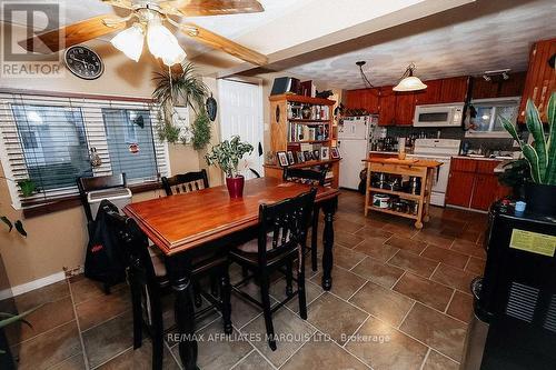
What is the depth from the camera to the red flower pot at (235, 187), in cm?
190.2
